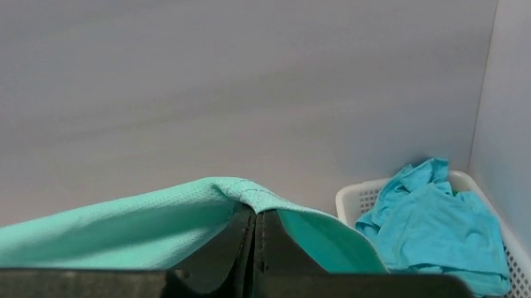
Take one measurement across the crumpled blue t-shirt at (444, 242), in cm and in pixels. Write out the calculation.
Actual size ~ 26.3 cm
Edge pixels: (387, 182), (496, 296)
Apparent size = sqrt((496 - 387)**2 + (296 - 182)**2) = 158 px
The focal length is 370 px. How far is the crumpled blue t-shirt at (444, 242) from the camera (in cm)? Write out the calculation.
Depth = focal length * actual size / apparent size = 370 * 26.3 / 158 = 61.6 cm
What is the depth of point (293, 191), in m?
0.754
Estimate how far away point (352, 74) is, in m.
0.595
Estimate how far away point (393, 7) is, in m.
0.530
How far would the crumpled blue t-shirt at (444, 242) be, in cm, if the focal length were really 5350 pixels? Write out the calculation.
Depth = focal length * actual size / apparent size = 5350 * 26.3 / 158 = 890.5 cm
